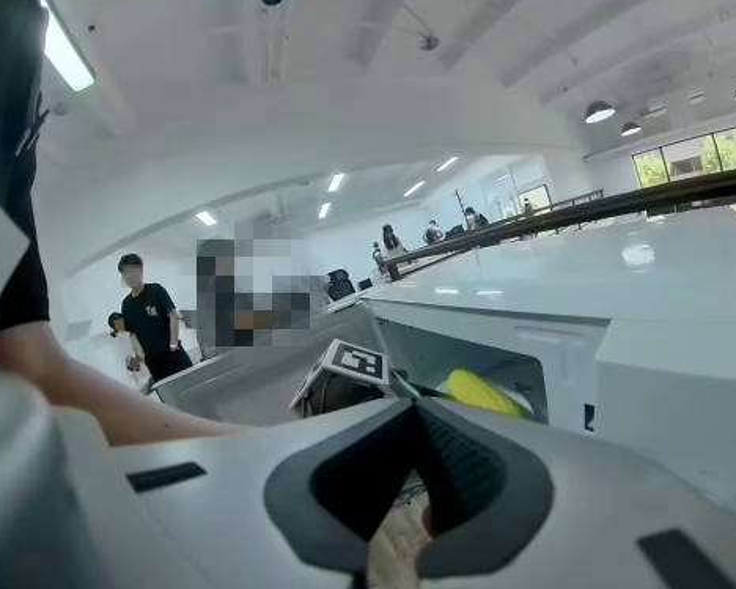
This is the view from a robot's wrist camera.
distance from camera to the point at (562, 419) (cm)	11.0
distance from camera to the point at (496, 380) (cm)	35.4
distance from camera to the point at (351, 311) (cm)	37.3
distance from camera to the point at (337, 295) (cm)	299.4
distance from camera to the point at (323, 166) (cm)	264.1
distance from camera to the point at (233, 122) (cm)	226.0
